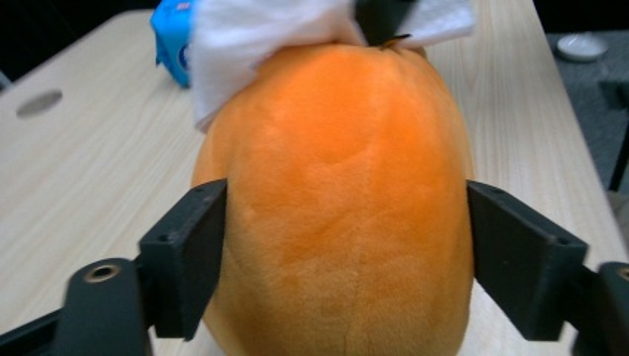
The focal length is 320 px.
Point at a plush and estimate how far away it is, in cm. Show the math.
Location: (334, 144)
Endpoints: (229, 201), (465, 198)
Span in pixels = sqrt((465 - 229)**2 + (201 - 198)**2) = 236 px
Real span ~ 6.1 cm
Depth = focal length * real span / span in pixels = 320 * 6.1 / 236 = 8.3 cm
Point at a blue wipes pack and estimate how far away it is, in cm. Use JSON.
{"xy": [169, 48], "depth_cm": 29.9}
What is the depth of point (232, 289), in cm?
8.2
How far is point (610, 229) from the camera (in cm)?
16.9
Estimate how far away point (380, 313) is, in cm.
7.0
